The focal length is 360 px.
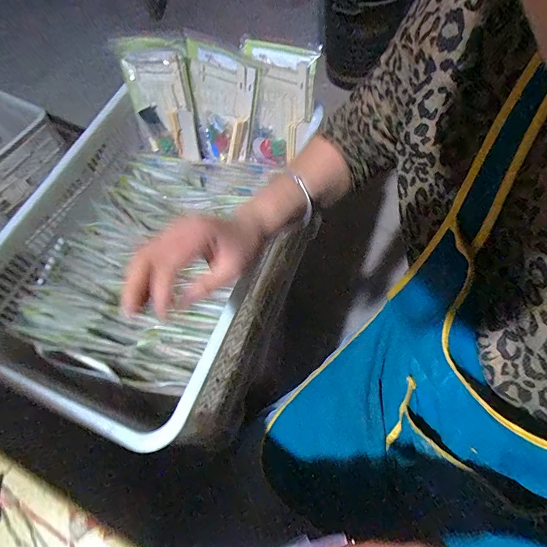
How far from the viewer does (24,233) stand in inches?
24.42

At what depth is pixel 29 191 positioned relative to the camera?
1403 millimetres

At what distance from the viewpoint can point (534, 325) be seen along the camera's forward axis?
8.62 inches

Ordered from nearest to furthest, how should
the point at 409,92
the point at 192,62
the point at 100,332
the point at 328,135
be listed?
1. the point at 409,92
2. the point at 328,135
3. the point at 100,332
4. the point at 192,62

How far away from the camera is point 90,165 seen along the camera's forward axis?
690 mm

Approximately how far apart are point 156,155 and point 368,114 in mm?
526

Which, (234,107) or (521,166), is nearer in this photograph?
(521,166)

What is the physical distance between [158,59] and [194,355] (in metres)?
0.534

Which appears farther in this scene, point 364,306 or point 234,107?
point 364,306

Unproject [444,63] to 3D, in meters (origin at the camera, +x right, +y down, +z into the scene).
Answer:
(0.112, -0.137, 0.234)

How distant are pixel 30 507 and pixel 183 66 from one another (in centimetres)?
67.9

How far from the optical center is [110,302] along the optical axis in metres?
0.614

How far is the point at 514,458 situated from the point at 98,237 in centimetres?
68.4

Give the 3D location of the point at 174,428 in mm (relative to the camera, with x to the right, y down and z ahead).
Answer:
(-113, 178, 410)

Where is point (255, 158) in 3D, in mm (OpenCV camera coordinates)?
(-37, -232, 722)

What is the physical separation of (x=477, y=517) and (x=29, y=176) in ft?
5.219

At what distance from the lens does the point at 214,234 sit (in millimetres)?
312

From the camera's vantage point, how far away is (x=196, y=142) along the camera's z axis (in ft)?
2.468

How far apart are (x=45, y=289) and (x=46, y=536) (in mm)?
448

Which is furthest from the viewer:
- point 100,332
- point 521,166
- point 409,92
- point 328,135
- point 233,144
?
point 233,144

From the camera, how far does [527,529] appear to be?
14.09 inches

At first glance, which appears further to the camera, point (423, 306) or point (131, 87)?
point (131, 87)

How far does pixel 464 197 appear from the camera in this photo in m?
0.242
